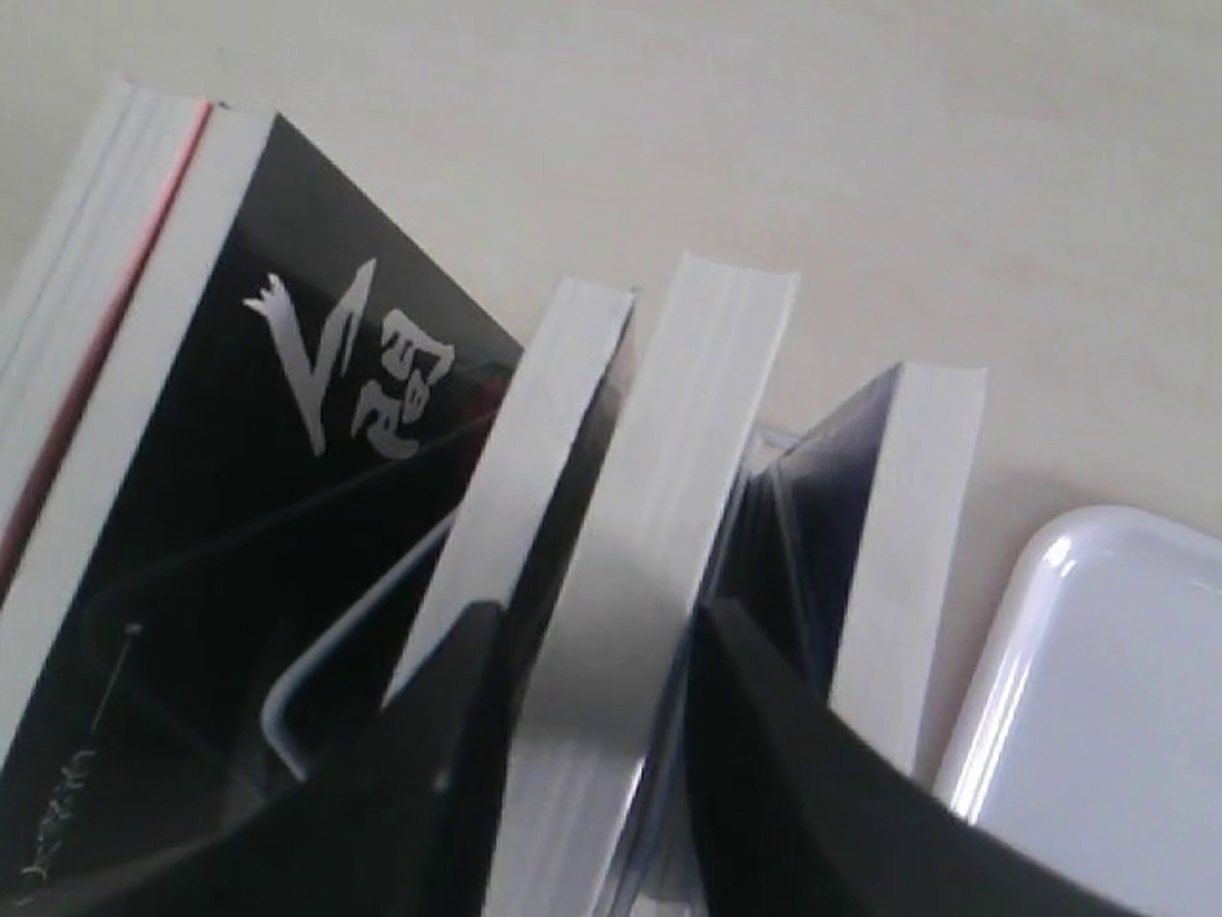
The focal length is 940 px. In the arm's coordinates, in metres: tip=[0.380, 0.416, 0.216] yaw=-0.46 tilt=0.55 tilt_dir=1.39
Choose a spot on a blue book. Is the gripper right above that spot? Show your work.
Blue book: pixel (913, 514)
Spot straight below the gripper: (605, 667)
Error right in the picture ≈ 0.040 m
Error up in the picture ≈ 0.020 m
Picture right, in the arm's axes = (cos(yaw), sin(yaw)) = (cos(-0.46), sin(-0.46)) = (0.896, -0.444)
Picture up, in the arm's axes = (-sin(yaw), cos(yaw)) = (0.444, 0.896)
Move = error right × picture right + error up × picture up = 0.040 × (0.896, -0.444) + 0.020 × (0.444, 0.896) = (0.045, 0.000) m
Goal = tip + move = (0.380, 0.416) + (0.045, 0.000) = (0.425, 0.416) m
Distance to move = √(0.045² + 0.000²) = 0.045 m
Lined up (within 0.02 m)? 0.045 ≥ 0.02, so no
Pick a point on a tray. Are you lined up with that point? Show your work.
Tray: pixel (1108, 707)
Spot straight below the gripper: (605, 667)
Error right in the picture ≈ 0.131 m
Error up in the picture ≈ -0.026 m
Picture right, in the arm's axes = (cos(yaw), sin(yaw)) = (cos(-0.46), sin(-0.46)) = (0.896, -0.444)
Picture up, in the arm's axes = (-sin(yaw), cos(yaw)) = (0.444, 0.896)
Move = error right × picture right + error up × picture up = 0.131 × (0.896, -0.444) + (-0.026) × (0.444, 0.896) = (0.106, -0.081) m
Goal = tip + move = (0.380, 0.416) + (0.106, -0.081) = (0.486, 0.335) m
Distance to move = √(0.106² + (-0.081)²) = 0.133 m
Lined up (within 0.02 m)? 0.133 ≥ 0.02, so no
